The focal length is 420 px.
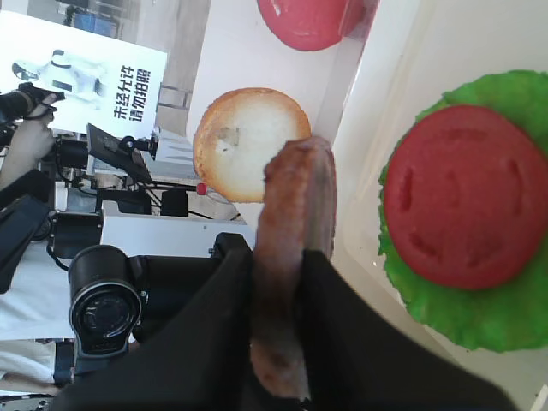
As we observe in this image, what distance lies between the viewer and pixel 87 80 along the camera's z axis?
263.6 centimetres

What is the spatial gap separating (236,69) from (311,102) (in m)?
0.20

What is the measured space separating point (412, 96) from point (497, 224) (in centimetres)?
11.2

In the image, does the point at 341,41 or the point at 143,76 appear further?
the point at 143,76

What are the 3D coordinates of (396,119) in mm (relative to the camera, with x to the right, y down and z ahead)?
(77, -46, 267)

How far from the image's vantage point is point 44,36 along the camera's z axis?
2.44 meters

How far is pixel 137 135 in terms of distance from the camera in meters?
2.89

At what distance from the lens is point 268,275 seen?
0.11 m

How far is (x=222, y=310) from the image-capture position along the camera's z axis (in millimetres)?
85

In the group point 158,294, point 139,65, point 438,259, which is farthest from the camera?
point 139,65

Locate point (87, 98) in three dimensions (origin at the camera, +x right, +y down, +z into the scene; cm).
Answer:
(-120.4, -59.4, 268.7)

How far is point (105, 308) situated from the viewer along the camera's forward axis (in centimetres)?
38.7

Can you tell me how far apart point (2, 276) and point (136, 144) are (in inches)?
38.20

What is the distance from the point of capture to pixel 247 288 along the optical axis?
0.343 feet

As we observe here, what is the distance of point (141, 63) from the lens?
2.71 meters

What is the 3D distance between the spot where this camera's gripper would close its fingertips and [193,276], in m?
0.35

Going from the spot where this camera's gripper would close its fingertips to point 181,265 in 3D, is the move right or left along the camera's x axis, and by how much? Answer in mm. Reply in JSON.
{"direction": "left", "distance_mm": 104}

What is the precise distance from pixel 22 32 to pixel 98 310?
2.58 m

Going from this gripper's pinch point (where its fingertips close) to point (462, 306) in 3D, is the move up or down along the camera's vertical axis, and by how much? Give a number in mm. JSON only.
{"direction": "down", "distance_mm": 25}

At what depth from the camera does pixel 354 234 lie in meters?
0.30

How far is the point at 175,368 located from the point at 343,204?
247mm

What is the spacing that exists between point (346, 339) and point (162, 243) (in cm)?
96.8

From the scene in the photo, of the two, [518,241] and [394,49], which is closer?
[518,241]

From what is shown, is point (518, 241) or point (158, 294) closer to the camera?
point (518, 241)

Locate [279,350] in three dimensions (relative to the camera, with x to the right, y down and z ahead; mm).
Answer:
(1, 42, 112)

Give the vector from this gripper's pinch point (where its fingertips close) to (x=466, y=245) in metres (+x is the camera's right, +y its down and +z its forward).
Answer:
(0.082, -0.002, 0.058)

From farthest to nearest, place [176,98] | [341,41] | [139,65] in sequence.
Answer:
[176,98], [139,65], [341,41]
